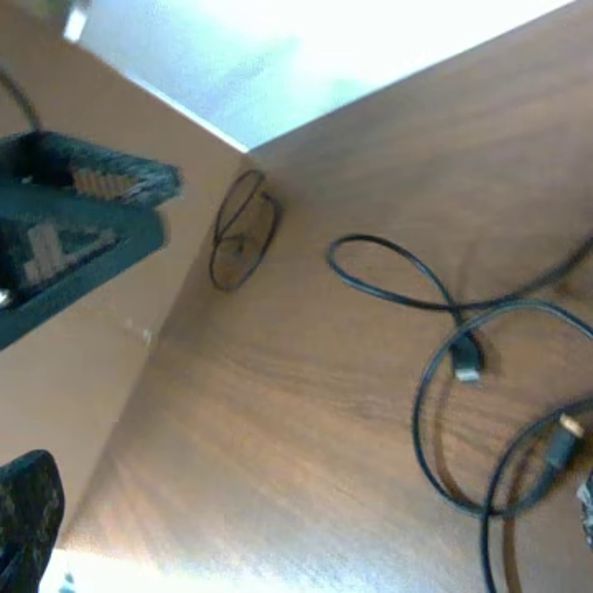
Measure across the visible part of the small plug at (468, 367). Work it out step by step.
True span ≈ 3.3 cm
Opposite edges: (463, 338), (472, 383)
Span in the image = √((472 - 463)² + (383 - 338)²) = 46 px
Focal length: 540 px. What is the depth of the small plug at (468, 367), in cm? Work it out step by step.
Depth = focal length × true span / span in the image = 540 × 3.3 / 46 = 38.7 cm
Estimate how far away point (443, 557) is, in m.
0.340
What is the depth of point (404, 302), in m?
0.482
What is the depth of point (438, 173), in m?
0.531
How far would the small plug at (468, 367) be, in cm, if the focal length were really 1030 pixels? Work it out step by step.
Depth = focal length × true span / span in the image = 1030 × 3.3 / 46 = 73.9 cm
